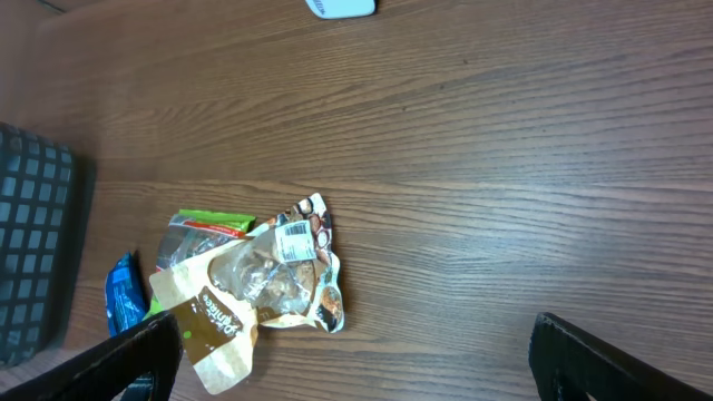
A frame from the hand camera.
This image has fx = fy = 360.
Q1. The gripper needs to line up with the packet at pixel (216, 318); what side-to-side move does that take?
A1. 6.2 in left.

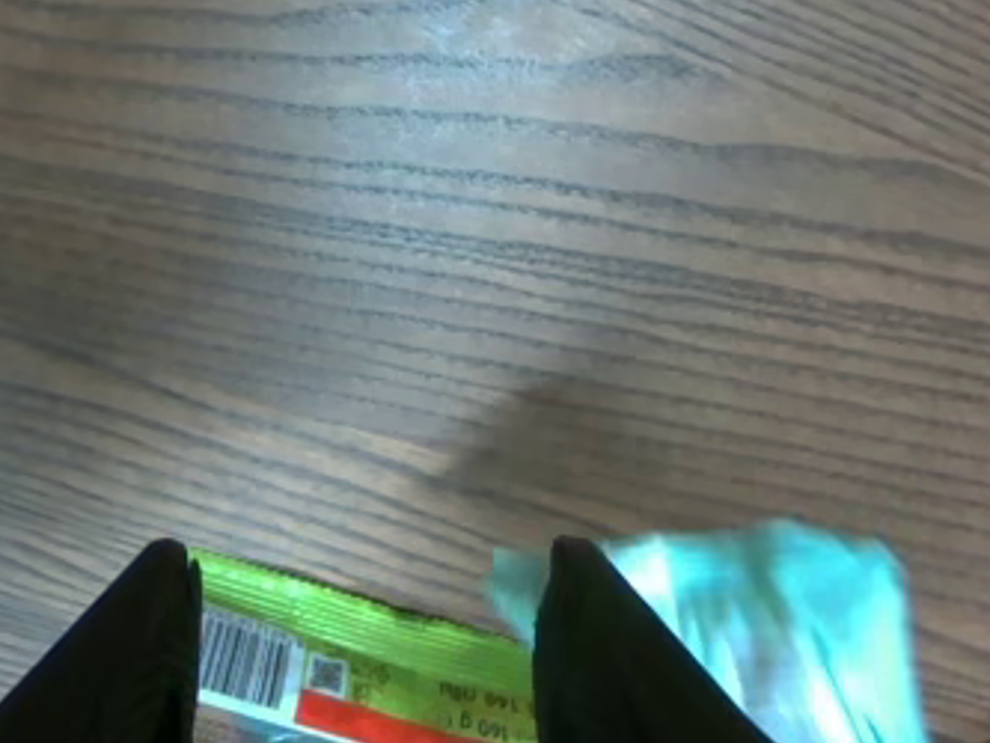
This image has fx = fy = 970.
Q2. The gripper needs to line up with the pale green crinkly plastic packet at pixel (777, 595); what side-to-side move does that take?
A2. 4.8 in right.

